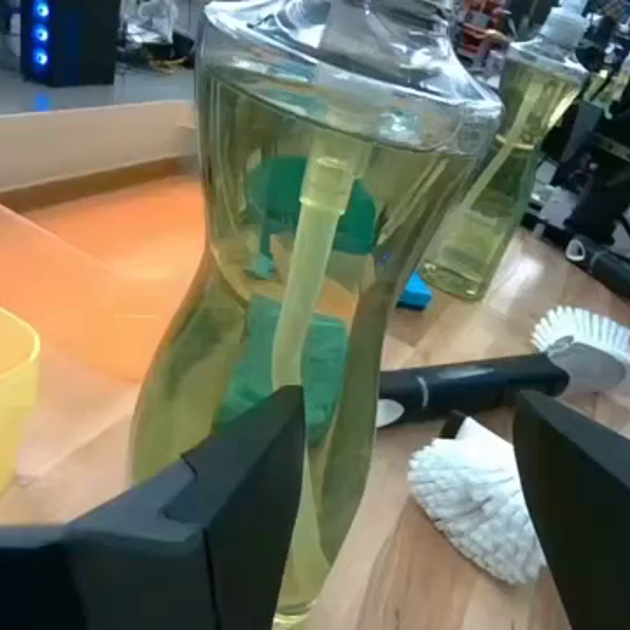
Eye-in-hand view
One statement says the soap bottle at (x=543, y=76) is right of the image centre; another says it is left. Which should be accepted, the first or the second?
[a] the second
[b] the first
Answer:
b
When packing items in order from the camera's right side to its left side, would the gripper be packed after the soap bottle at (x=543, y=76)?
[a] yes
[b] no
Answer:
a
